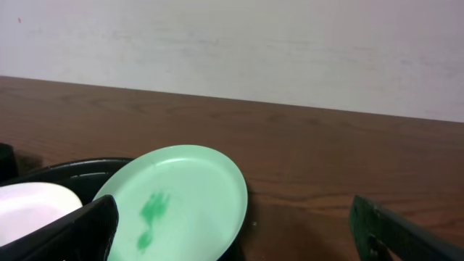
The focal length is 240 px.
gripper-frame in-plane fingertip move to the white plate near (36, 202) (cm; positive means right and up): [-24.5, -13.5]
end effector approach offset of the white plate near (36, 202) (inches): 6.1
